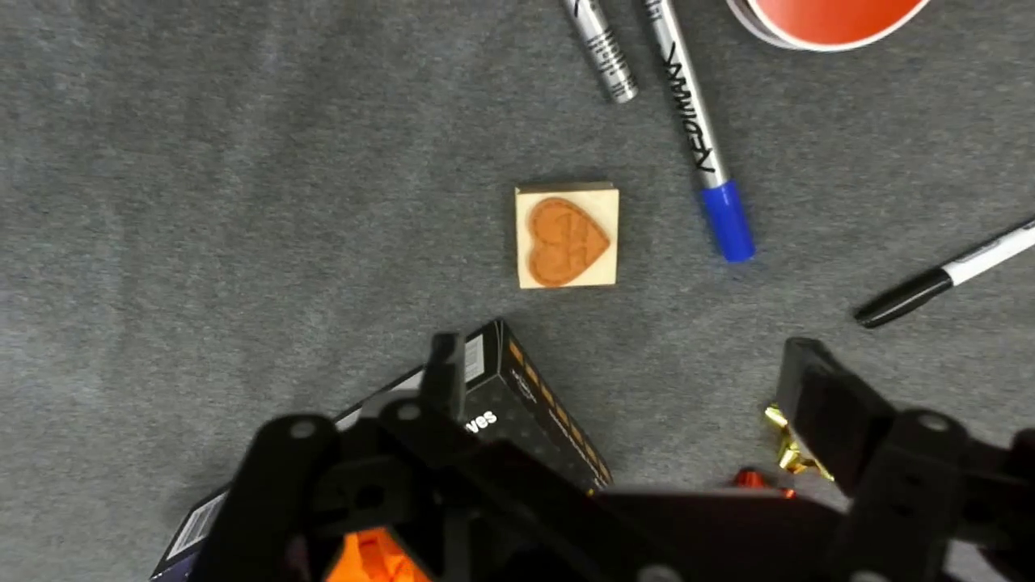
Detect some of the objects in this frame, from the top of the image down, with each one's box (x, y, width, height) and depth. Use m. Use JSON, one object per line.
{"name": "blue marker", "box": [644, 0, 111, 263], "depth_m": 0.308}
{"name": "silver marker", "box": [563, 0, 75, 103], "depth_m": 0.285}
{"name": "wooden heart stamp", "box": [528, 197, 83, 90], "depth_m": 0.306}
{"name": "black marker", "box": [855, 219, 180, 109], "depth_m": 0.345}

